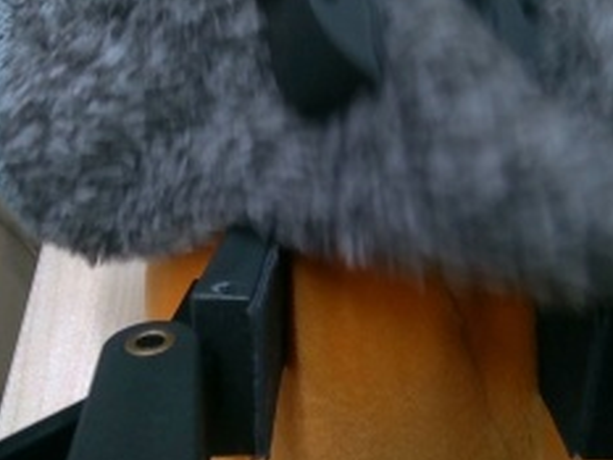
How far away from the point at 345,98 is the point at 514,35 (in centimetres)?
2.4

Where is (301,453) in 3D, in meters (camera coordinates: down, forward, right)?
(0.032, 0.083, -0.001)

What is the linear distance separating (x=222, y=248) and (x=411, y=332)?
29mm

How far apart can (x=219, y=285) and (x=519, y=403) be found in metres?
0.049

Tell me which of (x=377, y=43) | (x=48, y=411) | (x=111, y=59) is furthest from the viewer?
(x=48, y=411)

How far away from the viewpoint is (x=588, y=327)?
7.0 cm

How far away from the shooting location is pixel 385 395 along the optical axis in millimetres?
80

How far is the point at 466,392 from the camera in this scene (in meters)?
0.083

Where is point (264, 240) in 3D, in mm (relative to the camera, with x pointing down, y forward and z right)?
(1, 78, -6)

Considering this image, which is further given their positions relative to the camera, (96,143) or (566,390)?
(96,143)

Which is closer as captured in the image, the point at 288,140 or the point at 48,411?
the point at 288,140

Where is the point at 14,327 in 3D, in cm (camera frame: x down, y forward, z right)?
(4.7, 28.7, -14.0)

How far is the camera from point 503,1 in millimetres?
73

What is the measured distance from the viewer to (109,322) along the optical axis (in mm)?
204

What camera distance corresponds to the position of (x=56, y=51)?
99mm

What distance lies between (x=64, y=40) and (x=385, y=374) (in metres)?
0.076

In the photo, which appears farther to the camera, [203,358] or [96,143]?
[96,143]

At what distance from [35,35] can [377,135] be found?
2.63 inches

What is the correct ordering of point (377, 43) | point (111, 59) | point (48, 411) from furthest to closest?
point (48, 411) → point (111, 59) → point (377, 43)

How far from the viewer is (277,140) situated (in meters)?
0.080

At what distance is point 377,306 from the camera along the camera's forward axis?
80 mm

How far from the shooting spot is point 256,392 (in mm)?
71
